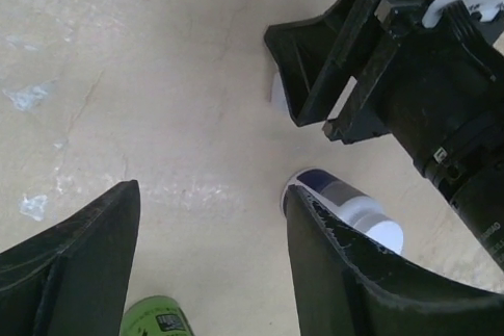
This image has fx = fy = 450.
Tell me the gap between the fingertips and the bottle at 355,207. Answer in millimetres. It measures 177 mm.
